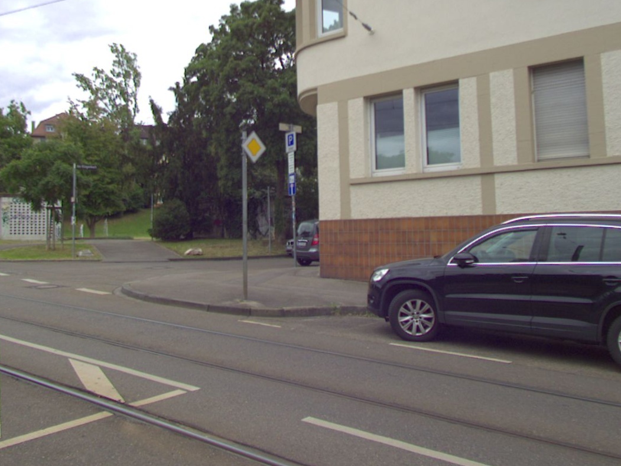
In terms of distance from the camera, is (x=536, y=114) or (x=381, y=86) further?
(x=381, y=86)

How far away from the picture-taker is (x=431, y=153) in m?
12.4

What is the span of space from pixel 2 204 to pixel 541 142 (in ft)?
103

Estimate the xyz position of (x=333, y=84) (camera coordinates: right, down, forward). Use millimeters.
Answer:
(500, -3261, 13267)

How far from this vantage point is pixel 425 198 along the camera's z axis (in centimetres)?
1207

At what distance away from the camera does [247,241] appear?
108ft

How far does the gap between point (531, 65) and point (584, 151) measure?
174cm

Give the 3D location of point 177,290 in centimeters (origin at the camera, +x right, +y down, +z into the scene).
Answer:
(-268, 112, 1172)

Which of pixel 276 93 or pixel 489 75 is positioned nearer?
pixel 489 75

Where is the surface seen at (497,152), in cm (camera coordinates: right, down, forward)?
(340, -146, 1129)

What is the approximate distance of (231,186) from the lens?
92.7 ft

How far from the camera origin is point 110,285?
14.2 metres

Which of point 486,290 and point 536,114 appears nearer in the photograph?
point 486,290

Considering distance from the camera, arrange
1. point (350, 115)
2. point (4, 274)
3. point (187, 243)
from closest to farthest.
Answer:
point (350, 115) < point (4, 274) < point (187, 243)

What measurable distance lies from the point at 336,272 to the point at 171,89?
994 inches

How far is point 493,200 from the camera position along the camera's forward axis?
37.3 ft

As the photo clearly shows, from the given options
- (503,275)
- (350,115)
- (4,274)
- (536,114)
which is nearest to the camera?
(503,275)

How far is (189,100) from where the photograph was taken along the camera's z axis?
113 feet

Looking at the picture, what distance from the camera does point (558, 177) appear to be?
1074cm

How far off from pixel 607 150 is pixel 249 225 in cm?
2414

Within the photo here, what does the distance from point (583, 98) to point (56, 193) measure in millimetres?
22018

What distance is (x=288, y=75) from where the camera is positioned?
2570 centimetres

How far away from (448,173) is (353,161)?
2.13 meters
